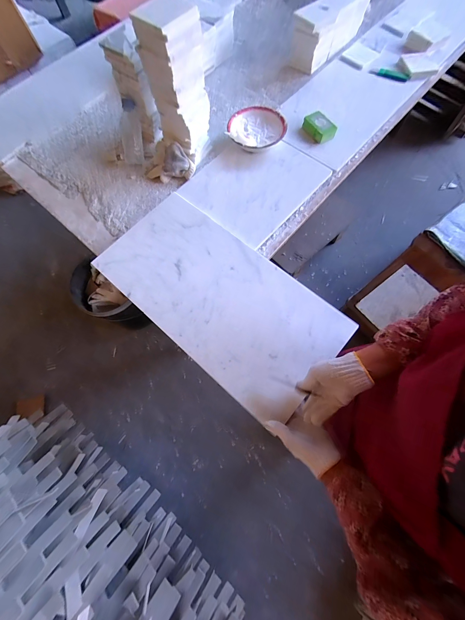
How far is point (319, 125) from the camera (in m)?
0.774
